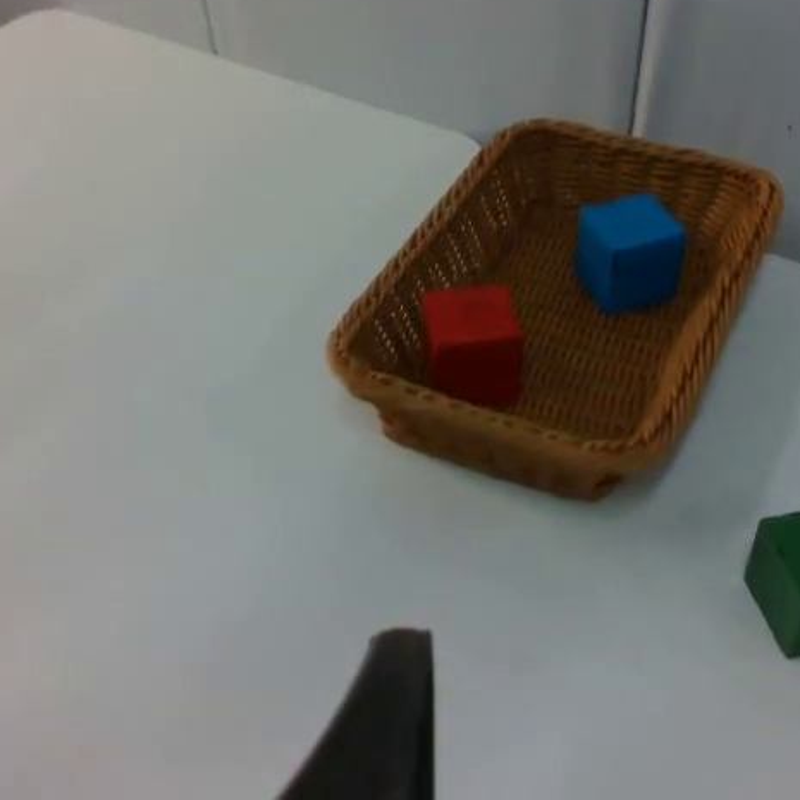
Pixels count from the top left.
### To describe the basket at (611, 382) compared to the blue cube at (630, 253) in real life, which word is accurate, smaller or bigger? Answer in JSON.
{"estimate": "bigger"}

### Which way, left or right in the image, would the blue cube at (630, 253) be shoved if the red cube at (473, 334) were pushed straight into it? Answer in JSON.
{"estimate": "right"}

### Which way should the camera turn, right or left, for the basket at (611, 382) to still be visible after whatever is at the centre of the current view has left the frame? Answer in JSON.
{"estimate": "right"}

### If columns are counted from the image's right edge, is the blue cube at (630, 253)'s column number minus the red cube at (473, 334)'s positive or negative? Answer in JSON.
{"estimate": "negative"}

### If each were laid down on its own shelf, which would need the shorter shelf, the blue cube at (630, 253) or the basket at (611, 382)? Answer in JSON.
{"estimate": "the blue cube"}

